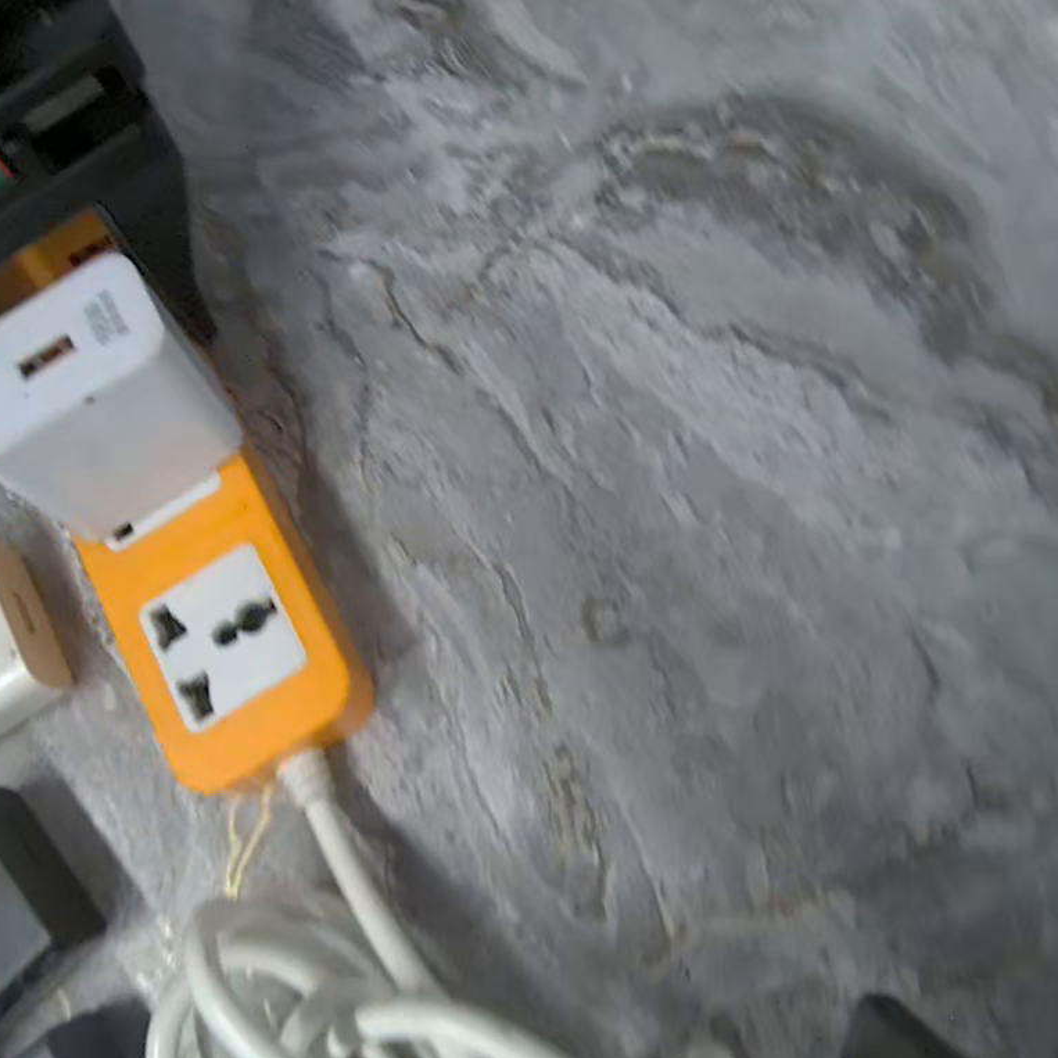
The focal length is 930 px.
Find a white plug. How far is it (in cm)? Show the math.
Position in the image: (83, 402)
Endpoints: (12, 309), (157, 514)
Apparent size = √((157 − 12)² + (514 − 309)²) = 251 px
Physical size ≈ 5.6 cm
Depth = focal length × physical size ÷ apparent size = 930 × 5.6 ÷ 251 = 20.7 cm
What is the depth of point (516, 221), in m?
0.284
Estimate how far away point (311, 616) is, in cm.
22.8
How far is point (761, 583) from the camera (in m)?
0.250
